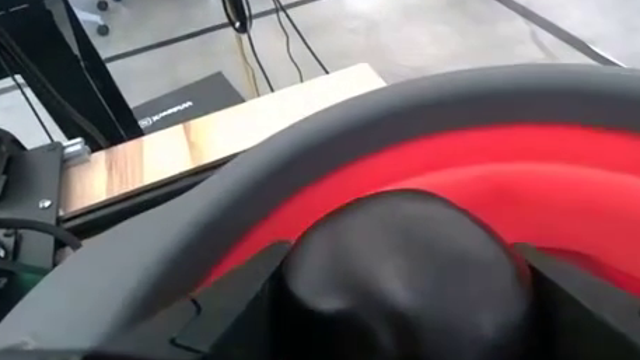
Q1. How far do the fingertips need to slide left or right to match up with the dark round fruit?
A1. 0.3 cm left

